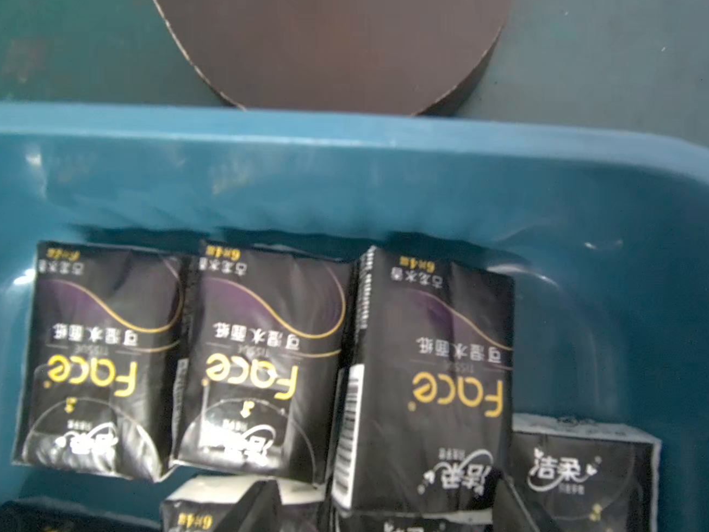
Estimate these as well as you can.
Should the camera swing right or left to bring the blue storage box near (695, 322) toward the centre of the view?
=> right
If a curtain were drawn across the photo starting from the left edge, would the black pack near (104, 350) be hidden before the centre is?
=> yes
